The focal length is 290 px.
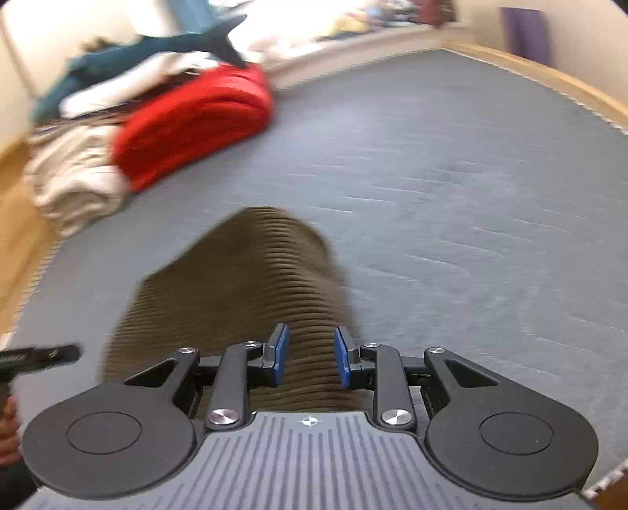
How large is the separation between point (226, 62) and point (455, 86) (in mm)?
812

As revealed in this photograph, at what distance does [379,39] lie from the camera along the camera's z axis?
108.9 cm

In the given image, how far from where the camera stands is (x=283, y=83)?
4.085 feet

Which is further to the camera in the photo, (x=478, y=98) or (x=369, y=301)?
(x=478, y=98)

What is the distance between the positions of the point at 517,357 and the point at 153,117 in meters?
1.086

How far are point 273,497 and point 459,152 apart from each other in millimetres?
563

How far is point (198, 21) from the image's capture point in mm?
1332

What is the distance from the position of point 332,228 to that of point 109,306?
51.1 centimetres

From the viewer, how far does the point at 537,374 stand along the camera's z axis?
203mm

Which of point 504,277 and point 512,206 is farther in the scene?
point 512,206

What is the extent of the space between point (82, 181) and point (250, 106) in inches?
29.23

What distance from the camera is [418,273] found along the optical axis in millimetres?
336

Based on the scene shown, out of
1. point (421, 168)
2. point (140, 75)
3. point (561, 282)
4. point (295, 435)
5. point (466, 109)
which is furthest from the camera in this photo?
point (140, 75)

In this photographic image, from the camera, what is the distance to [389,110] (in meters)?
0.684

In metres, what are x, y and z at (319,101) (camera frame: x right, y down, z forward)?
(0.039, -0.569, 0.935)

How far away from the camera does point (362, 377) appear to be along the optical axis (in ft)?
0.300

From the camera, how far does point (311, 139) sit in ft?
2.356

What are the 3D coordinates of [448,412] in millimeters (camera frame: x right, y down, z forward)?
(33, 35, 57)

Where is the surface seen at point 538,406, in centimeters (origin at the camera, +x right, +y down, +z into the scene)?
(5.8, 3.6, 5.1)

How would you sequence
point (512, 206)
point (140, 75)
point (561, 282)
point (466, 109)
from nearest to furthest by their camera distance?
point (561, 282)
point (512, 206)
point (466, 109)
point (140, 75)

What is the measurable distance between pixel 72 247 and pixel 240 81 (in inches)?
39.60

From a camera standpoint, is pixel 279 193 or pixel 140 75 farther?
pixel 140 75

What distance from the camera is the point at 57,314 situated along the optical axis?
0.654 metres
